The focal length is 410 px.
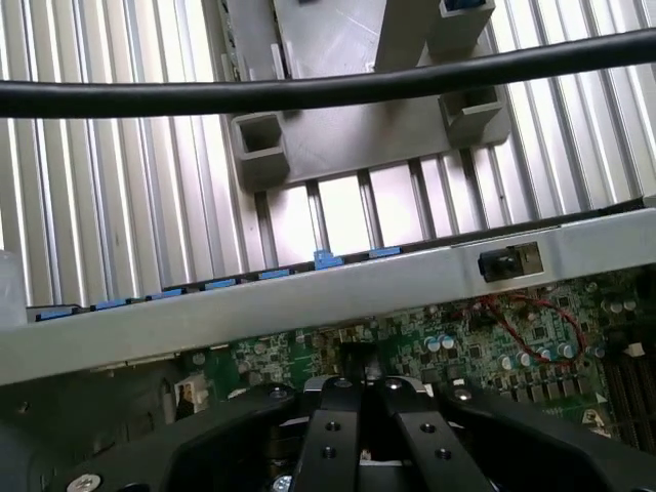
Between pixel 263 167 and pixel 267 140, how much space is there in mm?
24

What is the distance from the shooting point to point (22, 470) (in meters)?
0.137

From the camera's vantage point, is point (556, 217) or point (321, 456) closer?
point (321, 456)

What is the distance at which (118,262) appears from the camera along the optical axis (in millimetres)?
293

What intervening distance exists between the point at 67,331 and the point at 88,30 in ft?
0.973

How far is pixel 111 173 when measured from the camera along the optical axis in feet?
0.990

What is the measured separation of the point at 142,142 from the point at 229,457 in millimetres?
273

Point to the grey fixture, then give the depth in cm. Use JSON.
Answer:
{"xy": [338, 133], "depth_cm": 30.0}

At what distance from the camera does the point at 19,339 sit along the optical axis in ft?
0.399

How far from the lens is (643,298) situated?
0.270m

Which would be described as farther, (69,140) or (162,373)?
(69,140)

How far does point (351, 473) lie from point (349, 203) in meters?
0.240

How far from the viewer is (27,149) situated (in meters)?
0.303

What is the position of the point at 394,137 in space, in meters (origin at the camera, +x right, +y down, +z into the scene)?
(0.050, -0.084, 0.300)

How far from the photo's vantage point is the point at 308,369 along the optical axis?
10.60 inches

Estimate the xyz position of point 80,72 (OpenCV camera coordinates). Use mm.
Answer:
(-192, -139, 309)

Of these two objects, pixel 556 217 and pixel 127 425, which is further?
pixel 556 217

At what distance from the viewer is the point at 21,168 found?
0.302 metres

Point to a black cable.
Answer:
(306, 91)
